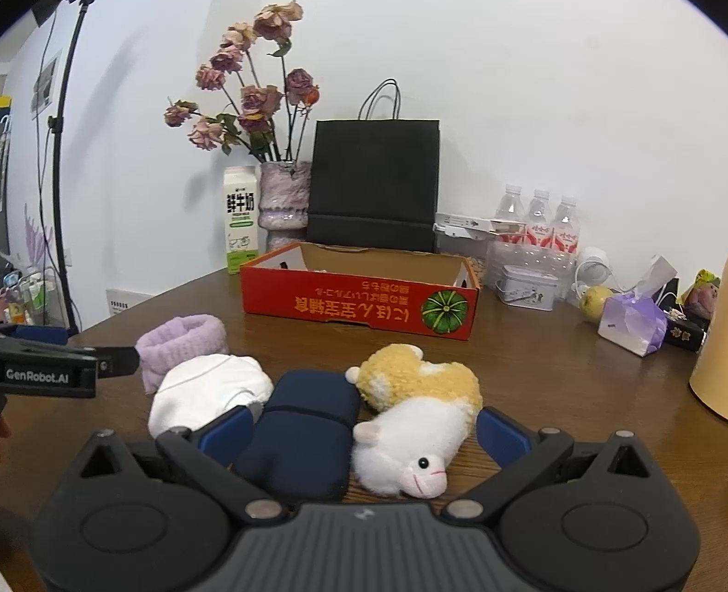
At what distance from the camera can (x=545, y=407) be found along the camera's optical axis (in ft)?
0.950

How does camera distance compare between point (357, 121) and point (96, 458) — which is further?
point (357, 121)

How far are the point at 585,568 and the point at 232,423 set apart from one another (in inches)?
4.29

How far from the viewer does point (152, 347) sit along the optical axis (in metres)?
0.265

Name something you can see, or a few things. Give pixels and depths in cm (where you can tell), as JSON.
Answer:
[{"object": "red cardboard box", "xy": [359, 304], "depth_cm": 44.5}, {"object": "yellow jug", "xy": [715, 359]}, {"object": "purple fuzzy band", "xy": [180, 341]}, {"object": "yellow-and-white plush toy", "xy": [411, 410], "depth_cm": 20.7}, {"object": "purple tissue pack", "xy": [634, 322], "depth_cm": 41.5}, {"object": "navy pouch", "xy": [304, 433], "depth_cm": 20.8}]

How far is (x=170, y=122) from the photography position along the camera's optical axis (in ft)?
2.049

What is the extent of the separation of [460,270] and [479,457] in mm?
442

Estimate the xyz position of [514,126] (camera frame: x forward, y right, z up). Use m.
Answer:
(0.620, 0.317, 0.370)

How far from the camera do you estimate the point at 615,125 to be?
53.9 cm

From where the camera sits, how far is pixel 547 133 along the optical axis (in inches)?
23.62

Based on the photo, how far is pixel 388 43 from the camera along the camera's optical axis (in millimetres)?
635

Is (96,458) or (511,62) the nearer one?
(96,458)

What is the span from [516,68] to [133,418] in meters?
0.877

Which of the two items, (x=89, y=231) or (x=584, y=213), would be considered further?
(x=89, y=231)

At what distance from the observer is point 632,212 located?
580 mm

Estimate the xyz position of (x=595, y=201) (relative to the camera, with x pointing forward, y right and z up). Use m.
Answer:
(0.607, 0.504, 0.220)

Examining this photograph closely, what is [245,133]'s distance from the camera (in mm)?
693

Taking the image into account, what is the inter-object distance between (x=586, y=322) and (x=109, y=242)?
1.501 m
